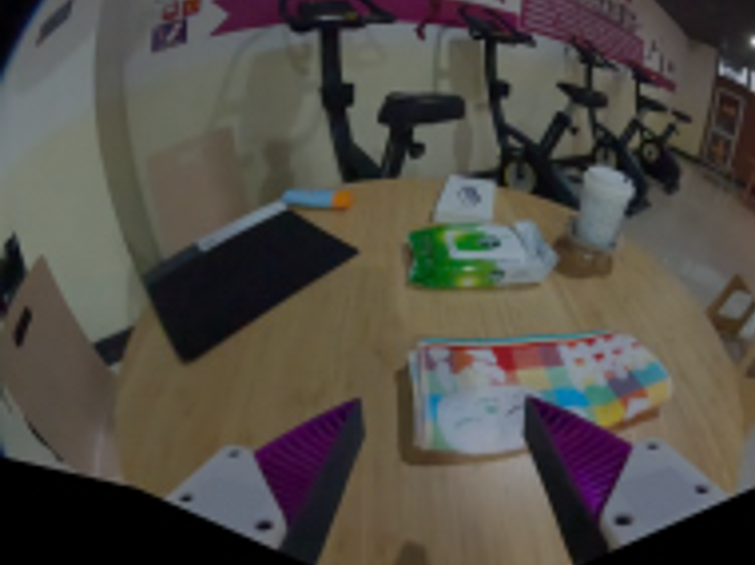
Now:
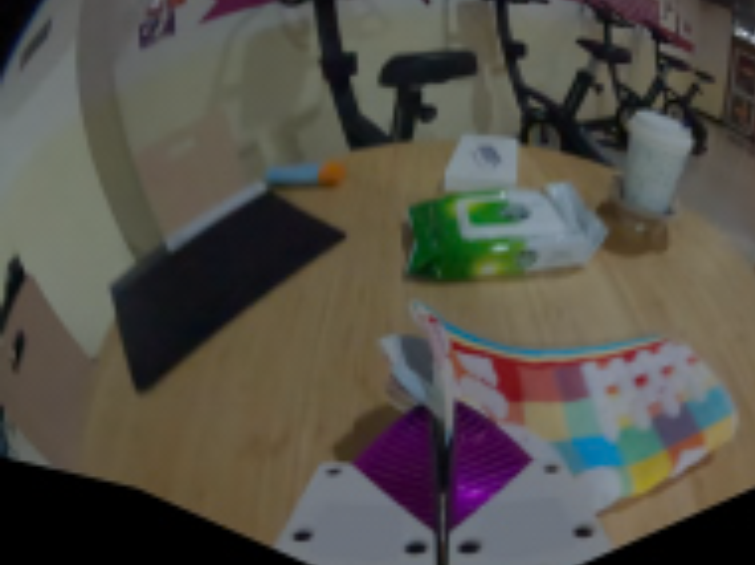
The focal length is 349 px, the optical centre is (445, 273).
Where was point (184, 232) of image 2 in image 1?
[215, 236]
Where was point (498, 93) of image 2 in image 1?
[480, 128]
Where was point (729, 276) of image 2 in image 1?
[662, 296]
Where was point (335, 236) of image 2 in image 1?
[350, 251]
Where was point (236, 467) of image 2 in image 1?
[280, 414]
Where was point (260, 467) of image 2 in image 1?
[301, 412]
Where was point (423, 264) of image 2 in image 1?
[421, 276]
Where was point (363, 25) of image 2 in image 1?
[361, 55]
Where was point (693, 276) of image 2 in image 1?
[629, 295]
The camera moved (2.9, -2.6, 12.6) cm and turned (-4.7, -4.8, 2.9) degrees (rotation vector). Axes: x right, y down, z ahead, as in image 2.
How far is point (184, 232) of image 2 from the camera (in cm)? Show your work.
Match in image 1: (215, 236)
Lens distortion: too large to triangulate
Depth ≈ 41.1 cm
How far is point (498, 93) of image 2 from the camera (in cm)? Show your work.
Match in image 1: (480, 128)
Lens distortion: too large to triangulate
Depth ≈ 230.9 cm
